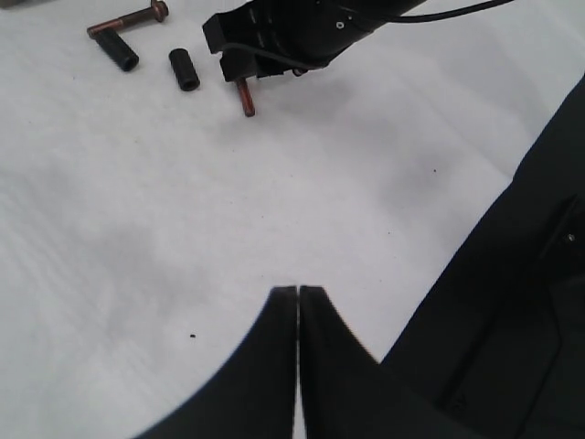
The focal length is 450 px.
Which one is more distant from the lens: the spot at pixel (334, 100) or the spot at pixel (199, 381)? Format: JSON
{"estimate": "spot at pixel (334, 100)"}
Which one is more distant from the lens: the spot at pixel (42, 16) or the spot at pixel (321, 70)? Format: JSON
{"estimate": "spot at pixel (321, 70)"}
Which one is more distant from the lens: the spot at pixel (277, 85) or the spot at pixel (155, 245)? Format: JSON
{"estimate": "spot at pixel (277, 85)"}
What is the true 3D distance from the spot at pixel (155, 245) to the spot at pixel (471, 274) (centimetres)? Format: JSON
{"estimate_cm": 29.8}
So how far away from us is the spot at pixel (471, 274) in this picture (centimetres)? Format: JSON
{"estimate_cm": 44.3}
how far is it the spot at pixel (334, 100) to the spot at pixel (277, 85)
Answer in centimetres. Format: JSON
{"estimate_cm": 6.4}
